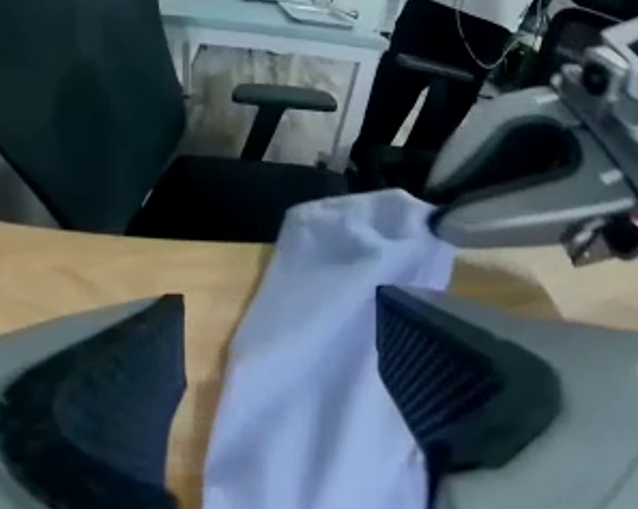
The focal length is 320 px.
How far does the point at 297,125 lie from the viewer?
186.8 cm

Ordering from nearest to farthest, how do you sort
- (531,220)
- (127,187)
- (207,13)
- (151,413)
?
(151,413) < (531,220) < (127,187) < (207,13)

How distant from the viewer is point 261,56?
8.092ft

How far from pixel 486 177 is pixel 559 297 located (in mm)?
143

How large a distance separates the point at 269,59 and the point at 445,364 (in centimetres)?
297.3

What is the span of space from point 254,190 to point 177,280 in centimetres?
53.0

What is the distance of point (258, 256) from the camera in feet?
0.705

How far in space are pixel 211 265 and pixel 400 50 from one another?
39.89 inches

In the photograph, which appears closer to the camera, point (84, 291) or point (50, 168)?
point (84, 291)

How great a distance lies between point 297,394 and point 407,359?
0.088 meters

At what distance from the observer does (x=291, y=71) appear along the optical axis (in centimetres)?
236.6

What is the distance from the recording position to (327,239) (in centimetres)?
21.2

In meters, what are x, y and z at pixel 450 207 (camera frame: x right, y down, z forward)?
(0.065, -0.021, 0.158)

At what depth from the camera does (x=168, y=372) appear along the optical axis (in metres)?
0.089

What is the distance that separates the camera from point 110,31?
315 mm

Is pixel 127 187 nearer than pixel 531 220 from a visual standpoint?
No

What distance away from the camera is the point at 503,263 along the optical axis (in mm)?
257

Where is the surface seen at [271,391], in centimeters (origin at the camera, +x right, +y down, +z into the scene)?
(-2.1, 6.8, 16.2)

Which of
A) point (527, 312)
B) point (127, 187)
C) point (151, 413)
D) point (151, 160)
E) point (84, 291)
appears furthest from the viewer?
point (151, 160)

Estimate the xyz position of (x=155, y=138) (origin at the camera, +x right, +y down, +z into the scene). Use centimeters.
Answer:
(-28.3, -18.8, 49.1)

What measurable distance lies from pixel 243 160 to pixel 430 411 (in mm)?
760

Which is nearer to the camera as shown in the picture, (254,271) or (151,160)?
(254,271)

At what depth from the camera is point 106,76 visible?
12.90 inches
